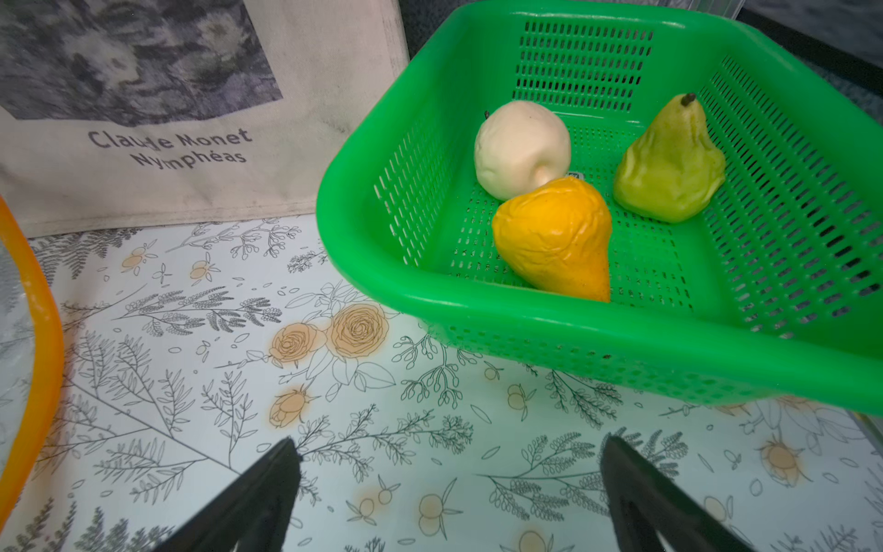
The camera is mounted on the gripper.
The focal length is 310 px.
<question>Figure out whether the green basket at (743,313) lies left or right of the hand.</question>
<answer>It's right for the green basket at (743,313).</answer>
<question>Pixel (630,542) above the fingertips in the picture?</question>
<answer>No.</answer>
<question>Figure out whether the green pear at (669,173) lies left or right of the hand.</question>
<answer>It's right for the green pear at (669,173).</answer>
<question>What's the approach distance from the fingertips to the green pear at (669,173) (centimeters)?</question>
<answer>Still 17.0 centimeters.</answer>
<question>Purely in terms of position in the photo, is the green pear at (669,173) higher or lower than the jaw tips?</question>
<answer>In the photo, the green pear at (669,173) appears higher than the jaw tips.</answer>
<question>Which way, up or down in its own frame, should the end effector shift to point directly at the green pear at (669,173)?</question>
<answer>Move up.</answer>
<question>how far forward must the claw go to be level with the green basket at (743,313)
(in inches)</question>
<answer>Around 4.0 inches forward.</answer>
